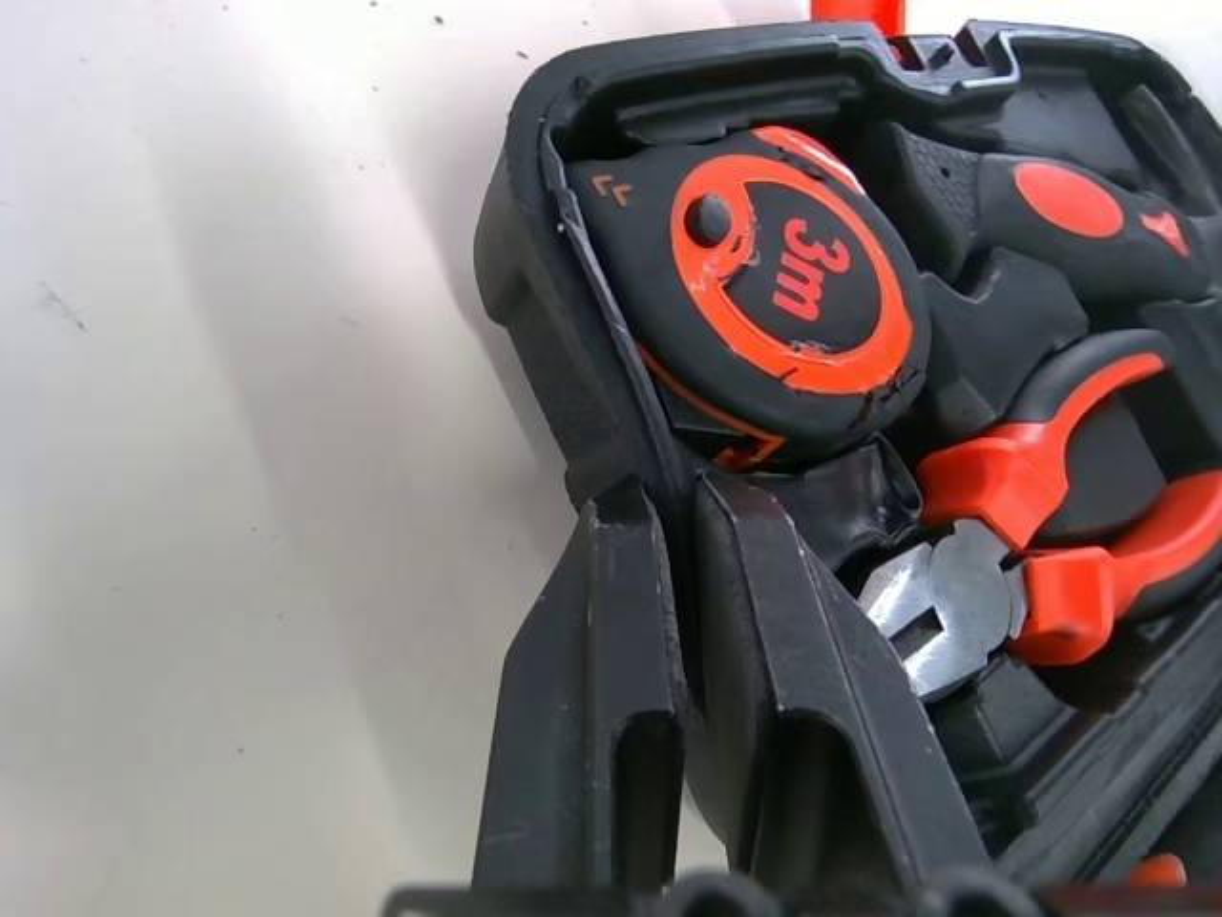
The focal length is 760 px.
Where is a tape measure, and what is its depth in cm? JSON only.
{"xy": [766, 287], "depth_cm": 11.0}
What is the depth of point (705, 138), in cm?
12.3
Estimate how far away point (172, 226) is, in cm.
11.3
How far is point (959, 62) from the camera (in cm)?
16.4
